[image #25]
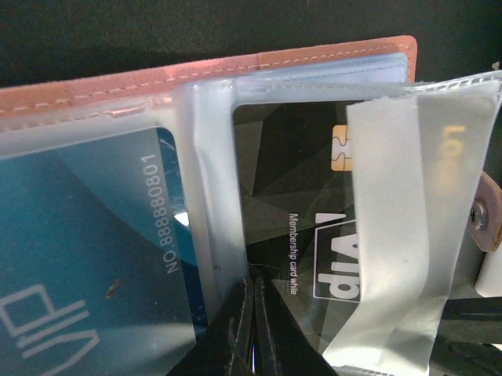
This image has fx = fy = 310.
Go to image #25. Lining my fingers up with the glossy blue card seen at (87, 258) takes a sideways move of 3.0 centimeters to the left.
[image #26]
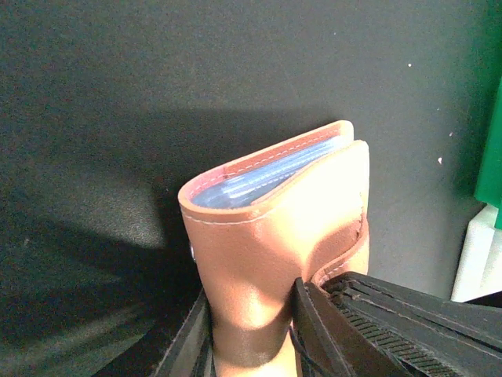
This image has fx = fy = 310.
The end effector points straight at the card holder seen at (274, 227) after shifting 0.5 centimeters to the right and 2.9 centimeters up.
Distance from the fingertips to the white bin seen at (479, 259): 26.3 centimeters.
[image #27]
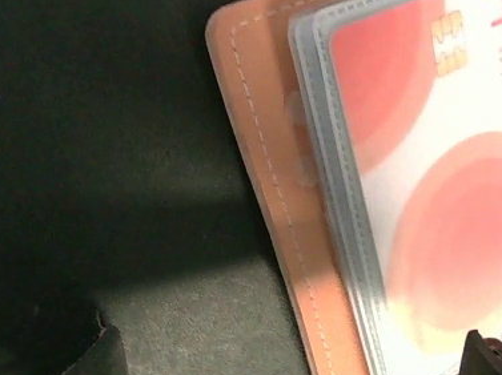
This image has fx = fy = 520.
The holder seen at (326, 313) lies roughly 1.8 centimeters from the fingertips.
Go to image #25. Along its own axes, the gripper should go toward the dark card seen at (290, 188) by 0.9 centimeters to the right and 3.8 centimeters up.
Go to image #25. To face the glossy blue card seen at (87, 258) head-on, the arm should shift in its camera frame up.
